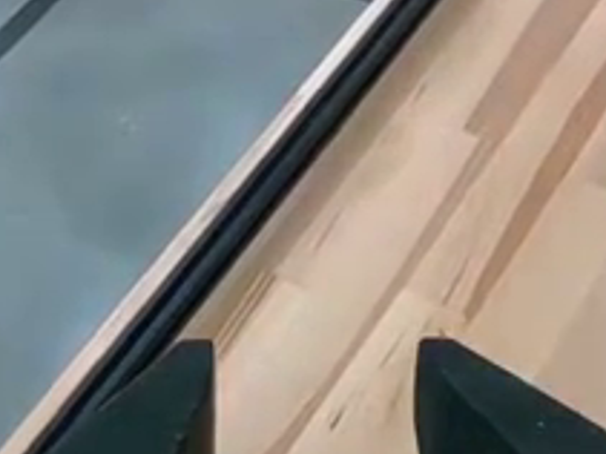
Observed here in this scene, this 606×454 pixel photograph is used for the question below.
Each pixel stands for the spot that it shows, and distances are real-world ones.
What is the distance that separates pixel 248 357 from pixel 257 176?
4.76 inches

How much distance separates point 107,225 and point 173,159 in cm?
18.6

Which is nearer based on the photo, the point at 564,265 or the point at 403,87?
the point at 564,265

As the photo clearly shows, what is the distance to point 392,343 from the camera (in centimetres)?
51.9

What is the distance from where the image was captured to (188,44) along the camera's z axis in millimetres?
2002

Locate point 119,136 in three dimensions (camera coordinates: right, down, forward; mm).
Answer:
(-377, -184, 1875)

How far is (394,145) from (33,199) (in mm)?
1351

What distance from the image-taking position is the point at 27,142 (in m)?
1.913

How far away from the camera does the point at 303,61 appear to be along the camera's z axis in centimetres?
191.3

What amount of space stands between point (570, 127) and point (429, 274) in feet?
0.445

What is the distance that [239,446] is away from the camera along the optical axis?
49.8cm

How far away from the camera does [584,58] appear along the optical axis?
61.7cm

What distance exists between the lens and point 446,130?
600 mm

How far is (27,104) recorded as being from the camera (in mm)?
1977

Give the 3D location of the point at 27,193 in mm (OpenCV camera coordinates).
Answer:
(-553, -66, 1827)

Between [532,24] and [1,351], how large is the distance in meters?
1.254

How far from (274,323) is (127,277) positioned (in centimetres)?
117.4

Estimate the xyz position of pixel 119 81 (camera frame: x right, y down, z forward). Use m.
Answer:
(-0.396, -0.311, 1.971)

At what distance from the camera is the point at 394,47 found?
64.3 cm
